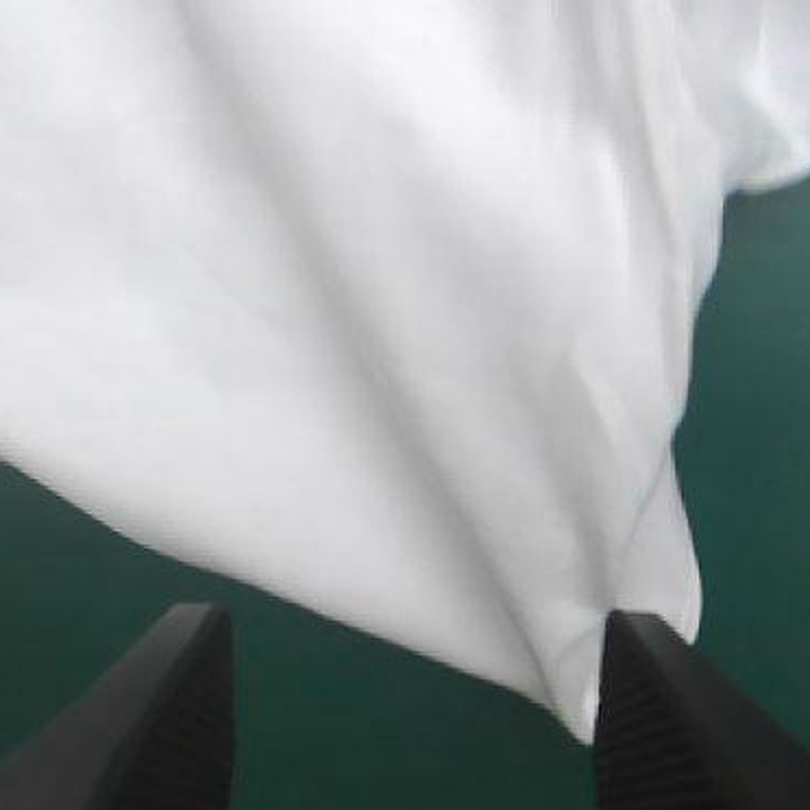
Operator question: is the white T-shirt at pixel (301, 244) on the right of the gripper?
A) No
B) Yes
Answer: A
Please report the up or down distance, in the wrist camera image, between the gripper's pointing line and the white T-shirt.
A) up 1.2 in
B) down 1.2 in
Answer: A
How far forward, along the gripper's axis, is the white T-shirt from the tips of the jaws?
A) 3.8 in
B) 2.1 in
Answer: A
